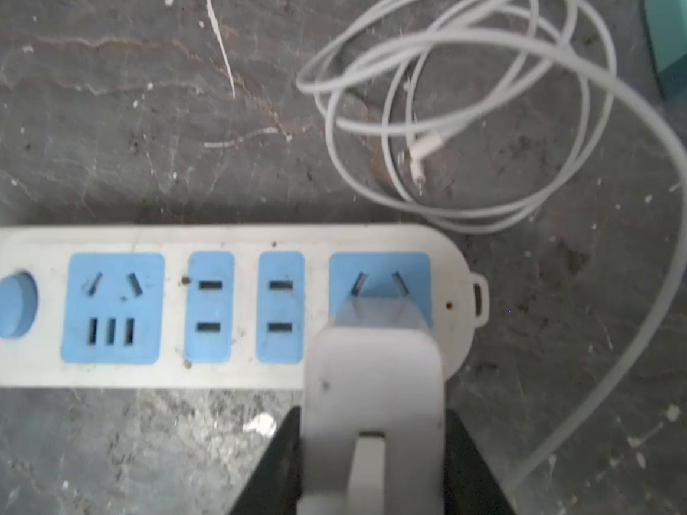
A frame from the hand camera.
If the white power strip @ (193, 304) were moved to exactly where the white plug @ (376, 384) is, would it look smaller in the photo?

No

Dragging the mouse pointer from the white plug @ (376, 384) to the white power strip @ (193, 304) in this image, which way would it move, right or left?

Left

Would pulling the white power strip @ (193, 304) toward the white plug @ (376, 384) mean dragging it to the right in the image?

Yes

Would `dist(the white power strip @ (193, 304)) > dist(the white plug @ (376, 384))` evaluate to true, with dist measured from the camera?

Yes

